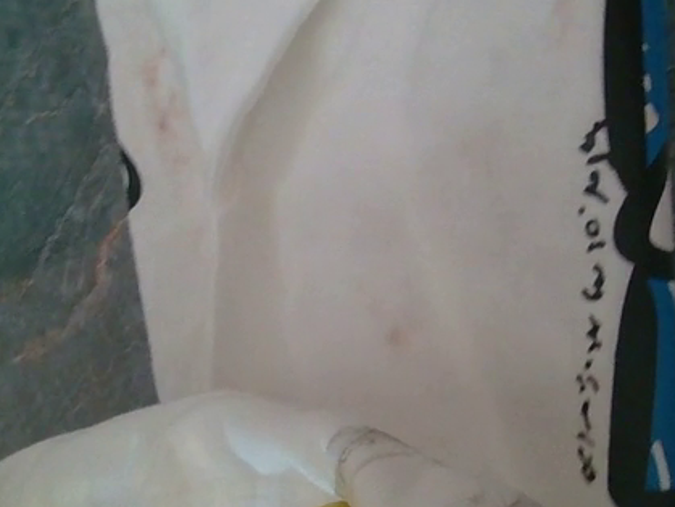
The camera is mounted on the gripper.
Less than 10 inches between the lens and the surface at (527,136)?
Yep.
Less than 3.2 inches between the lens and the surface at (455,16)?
Nope.
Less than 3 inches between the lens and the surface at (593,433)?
Nope.
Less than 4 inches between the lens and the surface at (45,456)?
Nope.
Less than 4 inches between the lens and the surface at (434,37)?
Nope.
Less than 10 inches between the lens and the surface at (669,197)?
Yep.
